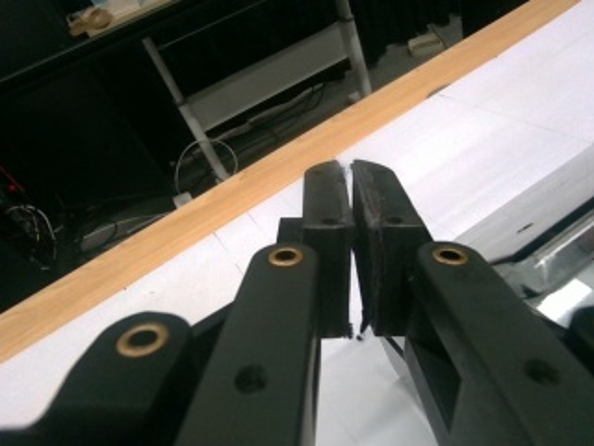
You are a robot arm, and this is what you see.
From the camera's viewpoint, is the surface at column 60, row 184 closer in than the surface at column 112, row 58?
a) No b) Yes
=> a)
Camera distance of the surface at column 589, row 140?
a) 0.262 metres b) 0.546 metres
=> a)
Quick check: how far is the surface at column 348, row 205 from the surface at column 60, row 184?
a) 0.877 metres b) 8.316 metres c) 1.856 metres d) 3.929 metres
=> c)
